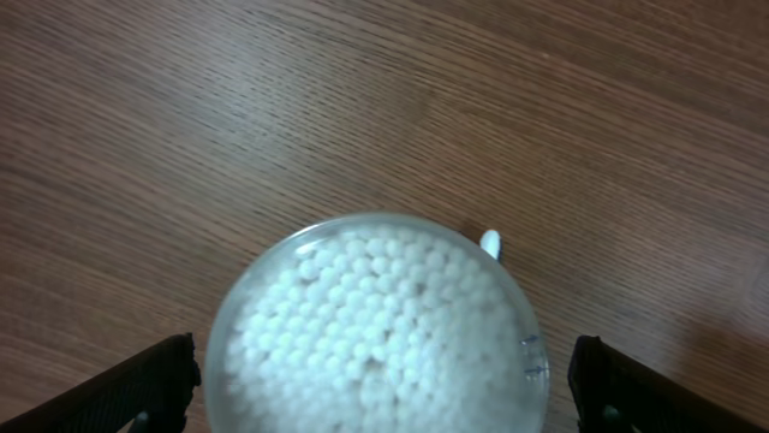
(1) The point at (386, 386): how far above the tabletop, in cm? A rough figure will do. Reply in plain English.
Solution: Its height is 8 cm.
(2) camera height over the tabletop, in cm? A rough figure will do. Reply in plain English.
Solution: The camera is at 17 cm.
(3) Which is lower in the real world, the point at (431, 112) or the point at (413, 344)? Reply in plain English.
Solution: The point at (431, 112) is lower.
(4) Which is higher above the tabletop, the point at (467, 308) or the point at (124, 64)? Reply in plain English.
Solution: The point at (467, 308) is higher.
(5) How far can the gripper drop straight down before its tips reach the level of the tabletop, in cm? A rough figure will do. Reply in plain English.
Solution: I'd estimate 8 cm.
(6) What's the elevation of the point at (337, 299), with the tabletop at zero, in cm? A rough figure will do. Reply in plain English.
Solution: It's 8 cm up.
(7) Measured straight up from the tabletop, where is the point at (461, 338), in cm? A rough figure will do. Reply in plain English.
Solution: Its height is 8 cm.
